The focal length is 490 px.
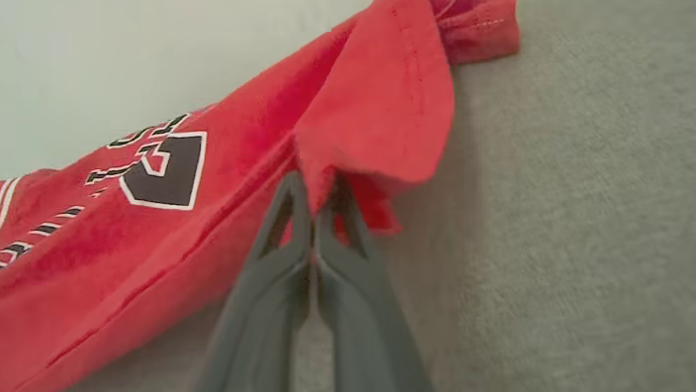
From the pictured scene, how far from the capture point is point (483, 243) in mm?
144

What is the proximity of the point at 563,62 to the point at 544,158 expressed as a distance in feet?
0.160

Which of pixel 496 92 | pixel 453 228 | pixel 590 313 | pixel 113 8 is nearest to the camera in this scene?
pixel 590 313

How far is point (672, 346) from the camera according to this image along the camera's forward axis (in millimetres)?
108

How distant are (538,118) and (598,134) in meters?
0.021

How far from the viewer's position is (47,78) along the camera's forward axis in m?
0.461

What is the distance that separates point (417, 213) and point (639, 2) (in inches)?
4.75

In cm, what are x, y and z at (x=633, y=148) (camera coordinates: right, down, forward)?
(8.2, -1.4, 14.1)

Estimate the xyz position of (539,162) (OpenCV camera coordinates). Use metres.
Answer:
(0.059, -0.010, 0.153)

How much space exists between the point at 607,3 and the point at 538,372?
15.1cm

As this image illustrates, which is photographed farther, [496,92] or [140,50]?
[140,50]

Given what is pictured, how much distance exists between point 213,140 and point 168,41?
0.283 meters

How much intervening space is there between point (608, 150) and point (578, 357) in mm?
63

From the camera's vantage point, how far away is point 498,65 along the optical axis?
0.646 feet

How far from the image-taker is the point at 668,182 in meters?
0.130

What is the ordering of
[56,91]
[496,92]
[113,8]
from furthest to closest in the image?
[56,91] → [113,8] → [496,92]

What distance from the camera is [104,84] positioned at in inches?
18.28

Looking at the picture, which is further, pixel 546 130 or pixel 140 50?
pixel 140 50

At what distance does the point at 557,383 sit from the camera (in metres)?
0.114

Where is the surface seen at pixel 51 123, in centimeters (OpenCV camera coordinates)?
(-31.9, -7.7, 50.3)

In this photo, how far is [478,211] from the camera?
15.3cm

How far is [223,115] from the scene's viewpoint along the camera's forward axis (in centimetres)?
19.8
